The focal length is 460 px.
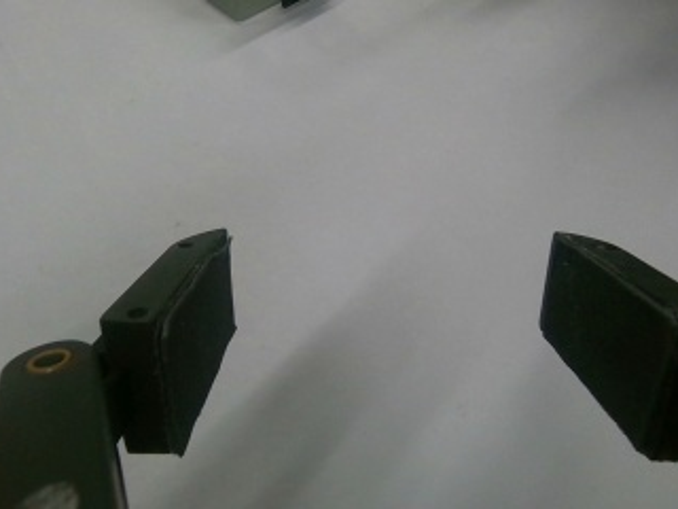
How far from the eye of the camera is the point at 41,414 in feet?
0.189

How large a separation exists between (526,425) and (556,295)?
6.3cm

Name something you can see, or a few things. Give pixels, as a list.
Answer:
- box [242,7]

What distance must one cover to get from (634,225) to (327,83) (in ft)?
0.468

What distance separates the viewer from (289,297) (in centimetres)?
15.3

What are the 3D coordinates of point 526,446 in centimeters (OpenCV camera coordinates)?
(5.6, 5.7, 13.6)

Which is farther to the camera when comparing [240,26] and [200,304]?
[240,26]

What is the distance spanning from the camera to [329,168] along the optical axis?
0.600 ft

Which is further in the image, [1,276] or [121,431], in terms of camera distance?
[1,276]

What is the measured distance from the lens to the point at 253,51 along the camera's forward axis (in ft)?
0.701

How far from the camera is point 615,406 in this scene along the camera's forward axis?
0.078 meters

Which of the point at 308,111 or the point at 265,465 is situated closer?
the point at 265,465

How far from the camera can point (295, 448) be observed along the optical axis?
0.425 feet

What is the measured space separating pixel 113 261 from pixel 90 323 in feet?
0.072

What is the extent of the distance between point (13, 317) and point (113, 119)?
86 mm

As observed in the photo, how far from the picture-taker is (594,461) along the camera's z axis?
13.6cm

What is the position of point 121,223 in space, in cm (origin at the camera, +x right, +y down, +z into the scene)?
(-7.6, -1.1, 16.1)

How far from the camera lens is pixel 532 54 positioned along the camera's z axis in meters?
0.234
